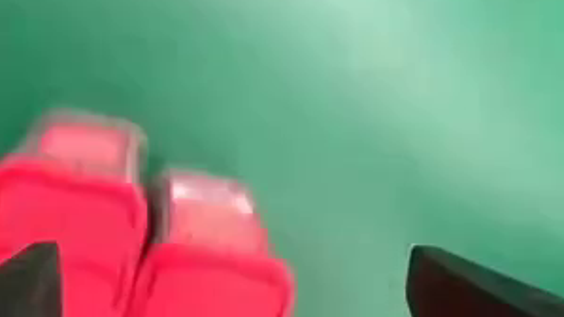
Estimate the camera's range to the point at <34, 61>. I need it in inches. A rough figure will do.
I'd estimate 9 inches.
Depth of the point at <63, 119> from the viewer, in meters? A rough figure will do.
It's 0.23 meters away.
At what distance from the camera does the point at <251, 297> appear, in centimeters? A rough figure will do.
The camera is 18 centimeters from the point at <251, 297>.
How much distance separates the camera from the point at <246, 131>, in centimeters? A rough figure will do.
The depth is 25 centimeters.
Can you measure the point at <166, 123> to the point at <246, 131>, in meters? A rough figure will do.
~0.03 meters
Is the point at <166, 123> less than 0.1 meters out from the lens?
no
